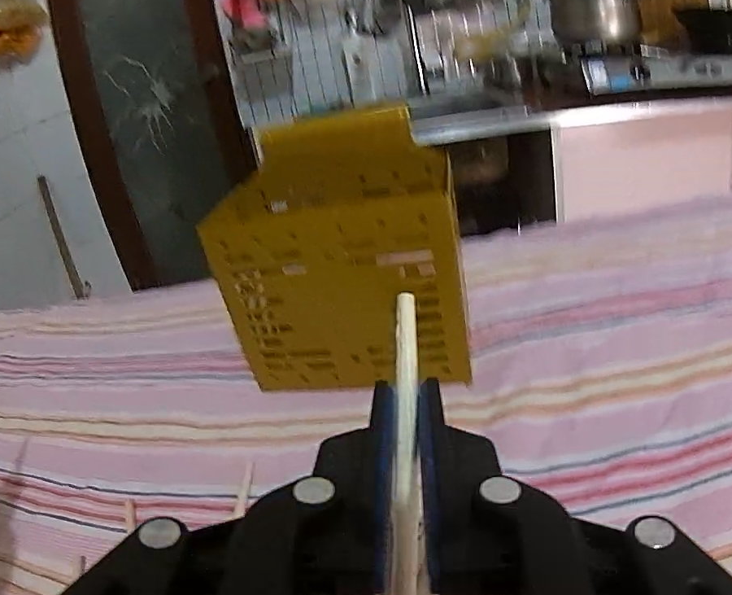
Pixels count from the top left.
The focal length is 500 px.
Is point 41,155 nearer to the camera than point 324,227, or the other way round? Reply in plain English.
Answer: Looks like point 324,227.
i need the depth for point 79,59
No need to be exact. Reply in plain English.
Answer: Point 79,59 sits about 1400 mm away.
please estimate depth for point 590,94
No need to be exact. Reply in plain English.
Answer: Roughly 984 mm from the viewpoint.
